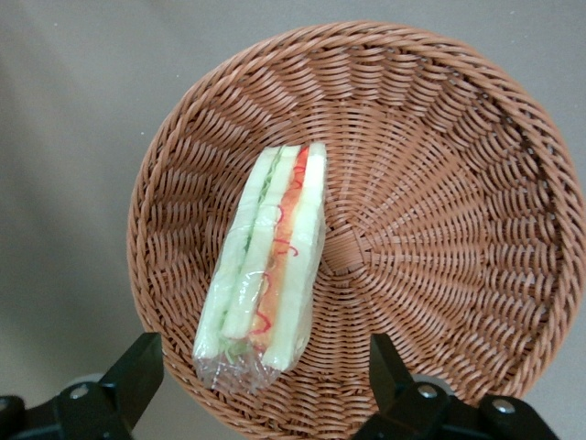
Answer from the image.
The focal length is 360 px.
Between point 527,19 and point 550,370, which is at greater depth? Point 550,370.
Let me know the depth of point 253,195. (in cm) Approximately 22.3 centimeters.
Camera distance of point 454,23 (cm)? Approximately 24.9 centimeters.
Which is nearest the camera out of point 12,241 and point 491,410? Point 491,410.
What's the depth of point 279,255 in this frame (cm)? Approximately 19.3 centimeters.
